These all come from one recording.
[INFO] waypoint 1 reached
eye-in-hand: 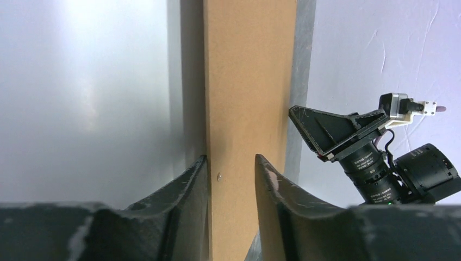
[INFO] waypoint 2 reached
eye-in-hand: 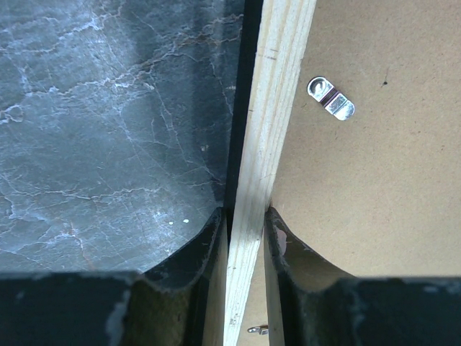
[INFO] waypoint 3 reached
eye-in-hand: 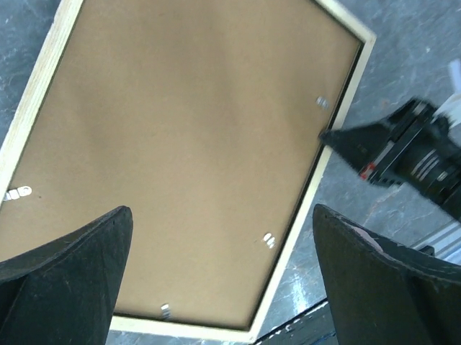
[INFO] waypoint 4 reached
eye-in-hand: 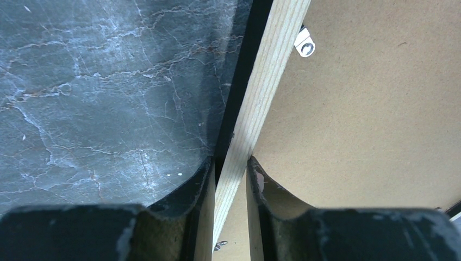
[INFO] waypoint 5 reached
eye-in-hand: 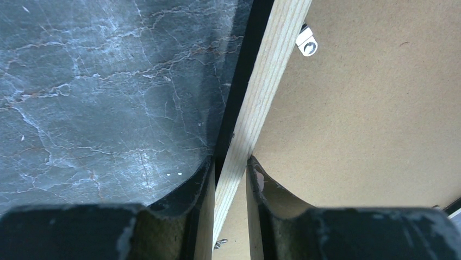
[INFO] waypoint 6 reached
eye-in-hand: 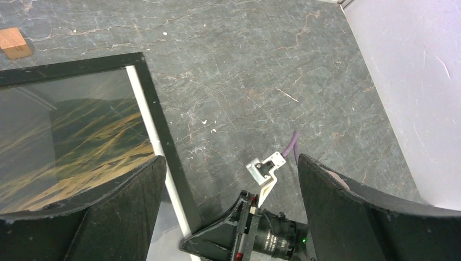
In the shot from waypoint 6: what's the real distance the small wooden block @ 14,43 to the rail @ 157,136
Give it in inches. approx 9.6 inches
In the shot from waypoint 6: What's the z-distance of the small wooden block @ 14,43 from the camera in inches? 13.4 inches.
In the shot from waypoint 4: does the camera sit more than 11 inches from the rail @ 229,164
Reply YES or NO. NO.
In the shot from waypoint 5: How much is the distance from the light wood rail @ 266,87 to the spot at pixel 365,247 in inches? Roughly 3.4 inches.
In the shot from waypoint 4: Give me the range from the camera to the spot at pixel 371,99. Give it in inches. That's 5.6 inches.
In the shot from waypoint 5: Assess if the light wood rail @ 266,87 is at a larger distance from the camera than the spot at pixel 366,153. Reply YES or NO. NO.
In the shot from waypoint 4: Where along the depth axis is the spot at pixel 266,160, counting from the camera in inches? The camera is 6.3 inches from the spot at pixel 266,160.
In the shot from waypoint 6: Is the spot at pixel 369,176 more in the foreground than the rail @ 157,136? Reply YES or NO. NO.
